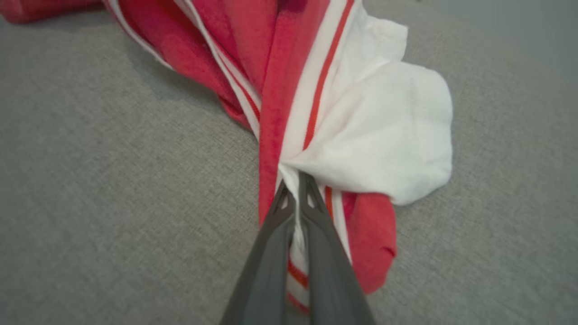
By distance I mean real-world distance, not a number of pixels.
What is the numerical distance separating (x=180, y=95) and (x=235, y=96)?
0.037 meters

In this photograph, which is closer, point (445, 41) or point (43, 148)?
point (43, 148)

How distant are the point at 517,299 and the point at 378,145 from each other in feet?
0.289

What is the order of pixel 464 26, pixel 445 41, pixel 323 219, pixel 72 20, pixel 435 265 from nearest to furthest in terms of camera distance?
pixel 323 219, pixel 435 265, pixel 72 20, pixel 445 41, pixel 464 26

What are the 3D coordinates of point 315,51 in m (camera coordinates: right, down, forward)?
(0.013, -0.051, 0.104)

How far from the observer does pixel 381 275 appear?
7.9 cm

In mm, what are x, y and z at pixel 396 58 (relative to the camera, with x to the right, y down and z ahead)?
(65, -62, 133)

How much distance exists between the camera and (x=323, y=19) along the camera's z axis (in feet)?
0.346

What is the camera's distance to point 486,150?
0.410 ft

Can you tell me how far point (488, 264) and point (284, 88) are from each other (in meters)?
0.118

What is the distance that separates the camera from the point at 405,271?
9.1 centimetres

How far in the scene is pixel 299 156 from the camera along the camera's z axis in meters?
0.091

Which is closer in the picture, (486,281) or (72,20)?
(486,281)

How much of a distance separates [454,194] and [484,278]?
3.8cm

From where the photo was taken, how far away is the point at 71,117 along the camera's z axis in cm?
11.6

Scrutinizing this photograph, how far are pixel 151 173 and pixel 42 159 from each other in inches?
2.31

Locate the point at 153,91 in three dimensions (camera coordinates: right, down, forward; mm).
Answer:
(-77, -40, 126)

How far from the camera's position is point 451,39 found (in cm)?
18.9

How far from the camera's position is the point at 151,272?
8.6cm

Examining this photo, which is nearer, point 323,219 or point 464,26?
point 323,219

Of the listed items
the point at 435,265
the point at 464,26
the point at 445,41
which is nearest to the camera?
the point at 435,265

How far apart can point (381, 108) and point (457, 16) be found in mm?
225

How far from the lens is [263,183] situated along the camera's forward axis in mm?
98
